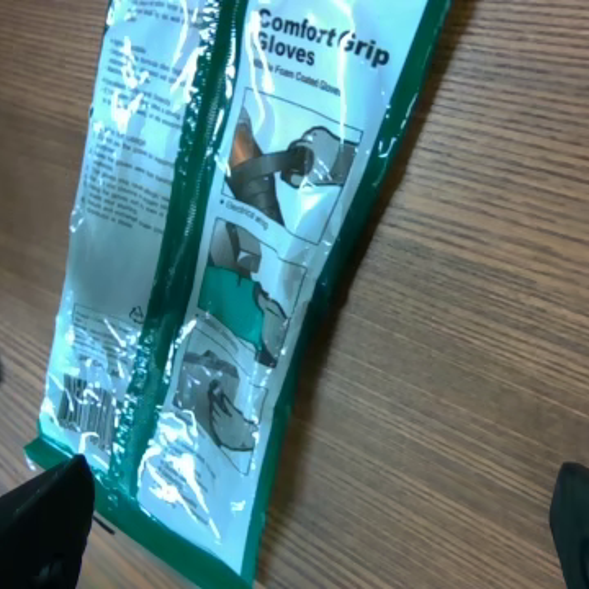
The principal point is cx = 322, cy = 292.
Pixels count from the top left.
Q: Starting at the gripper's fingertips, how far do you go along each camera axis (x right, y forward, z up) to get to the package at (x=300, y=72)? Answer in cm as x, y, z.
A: (-0.7, 7.1, 10.4)
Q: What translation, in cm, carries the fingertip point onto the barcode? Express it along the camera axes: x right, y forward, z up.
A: (-11.1, 15.5, -1.9)
